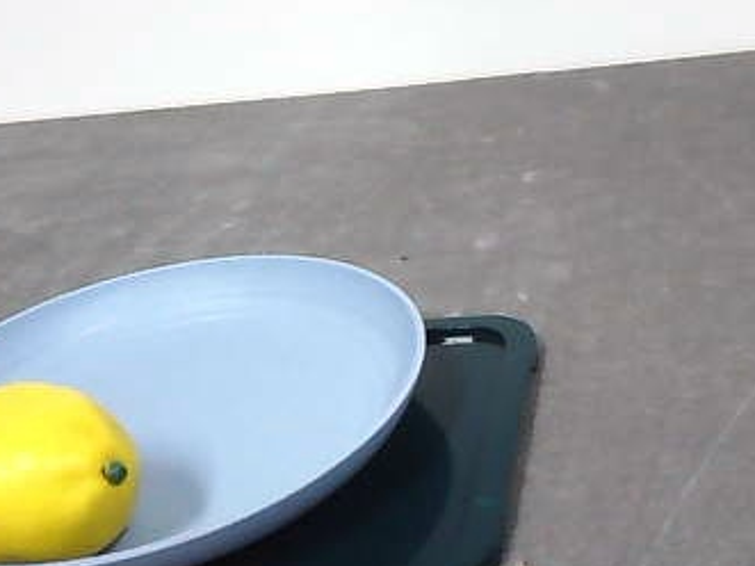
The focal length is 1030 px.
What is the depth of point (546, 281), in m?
0.46
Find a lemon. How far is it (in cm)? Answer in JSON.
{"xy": [21, 473], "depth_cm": 29.5}
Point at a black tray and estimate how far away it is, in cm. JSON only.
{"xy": [413, 530], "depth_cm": 32.6}
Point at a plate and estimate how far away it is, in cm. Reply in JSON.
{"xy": [256, 375], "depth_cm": 40.5}
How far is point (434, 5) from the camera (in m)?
0.71
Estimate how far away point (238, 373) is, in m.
0.41
